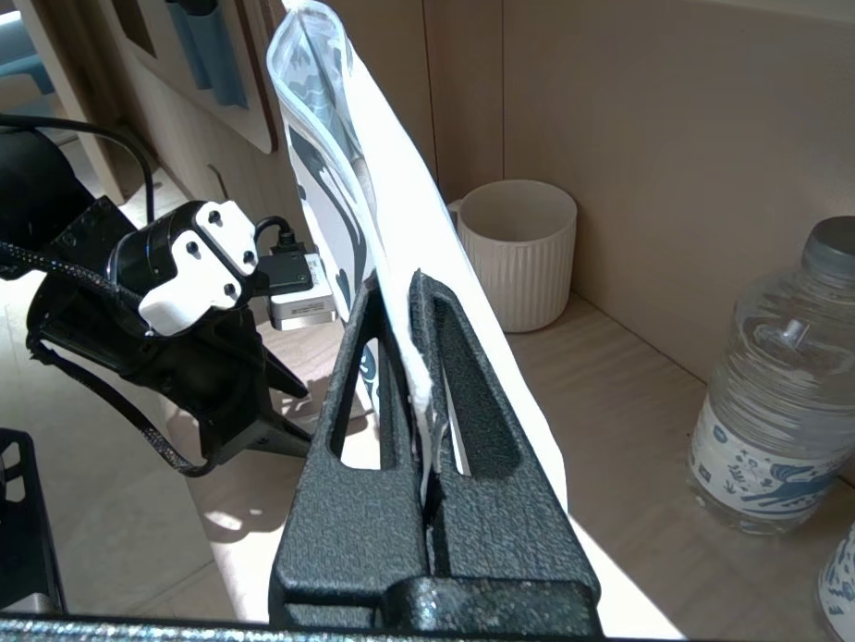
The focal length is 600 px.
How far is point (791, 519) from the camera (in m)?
0.325
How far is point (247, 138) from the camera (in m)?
1.296
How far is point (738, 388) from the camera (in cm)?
29.4
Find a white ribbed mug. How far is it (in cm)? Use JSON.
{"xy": [517, 213], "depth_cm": 50.2}
